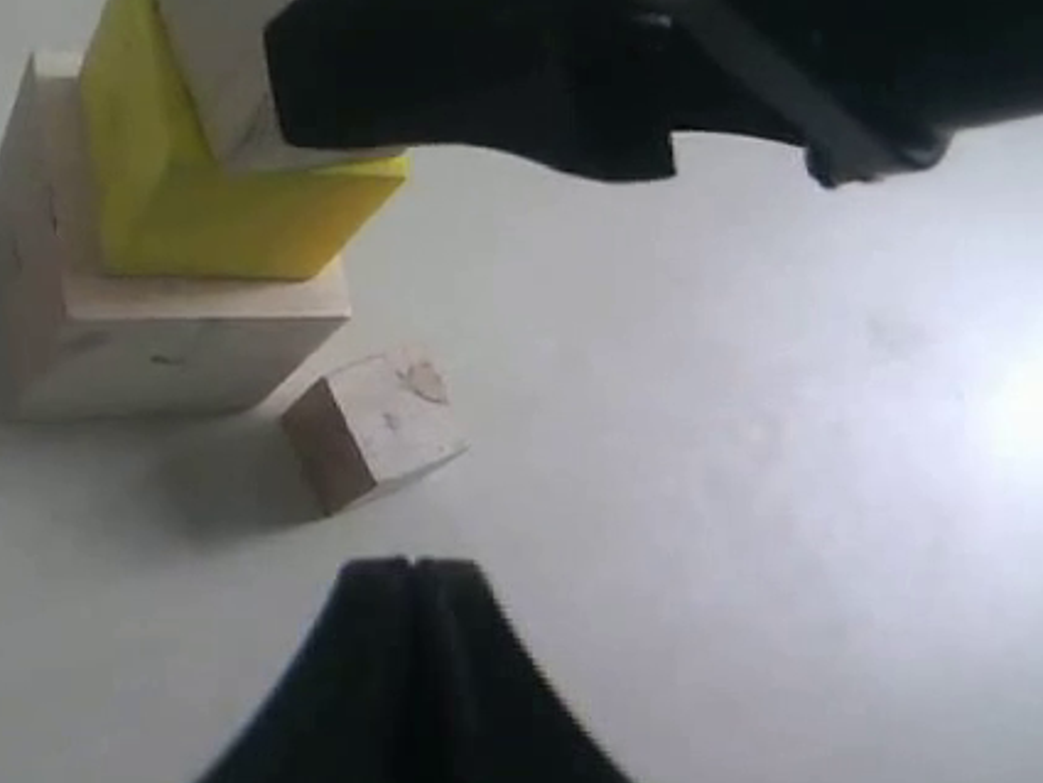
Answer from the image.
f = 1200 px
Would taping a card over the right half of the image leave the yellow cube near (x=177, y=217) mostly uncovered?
yes
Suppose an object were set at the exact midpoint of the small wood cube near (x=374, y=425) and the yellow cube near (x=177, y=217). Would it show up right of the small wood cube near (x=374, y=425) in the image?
no
